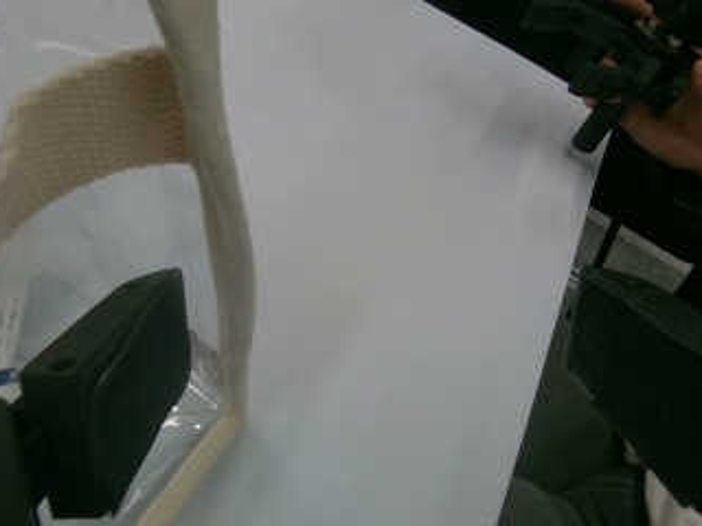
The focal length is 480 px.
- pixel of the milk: Not in frame.
- sensor-to-pixel <672, 478> distance: 2.8 inches.
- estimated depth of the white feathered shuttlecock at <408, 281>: Can't see any white feathered shuttlecock.
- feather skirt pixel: Not found.
- direct distance the woven cream strap at <31, 183>–pixel <648, 342>: 3.9 inches.
- measured distance pixel <643, 342> to pixel <308, 318>: 8.0 inches.
